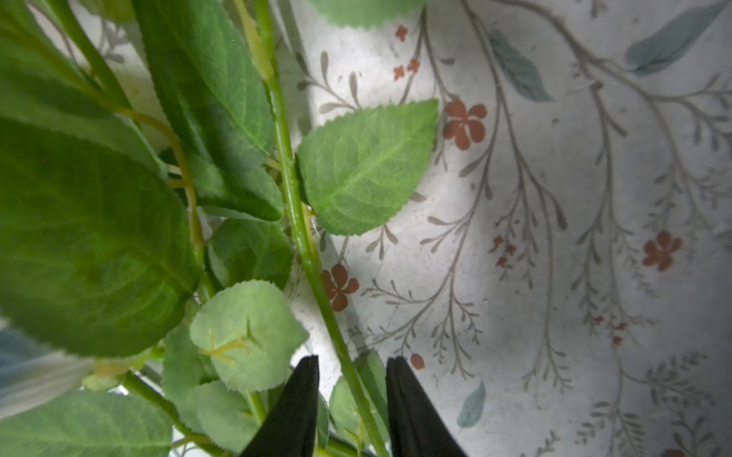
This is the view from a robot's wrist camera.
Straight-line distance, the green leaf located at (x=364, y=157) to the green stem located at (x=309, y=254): four centimetres.
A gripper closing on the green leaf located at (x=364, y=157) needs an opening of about four centimetres.
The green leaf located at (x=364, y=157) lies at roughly eight centimetres from the camera.
